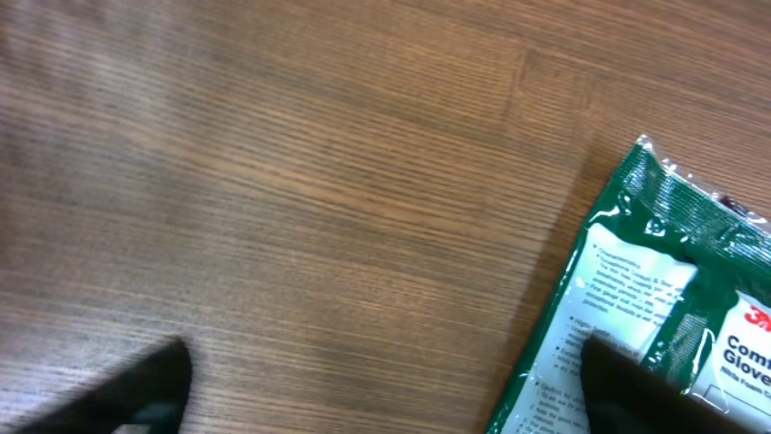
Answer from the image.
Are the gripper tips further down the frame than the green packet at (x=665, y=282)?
yes

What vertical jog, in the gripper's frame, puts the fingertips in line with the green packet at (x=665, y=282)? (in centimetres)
down: 3.4

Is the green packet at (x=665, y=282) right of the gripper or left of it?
right

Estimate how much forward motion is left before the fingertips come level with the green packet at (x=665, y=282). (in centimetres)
7.8

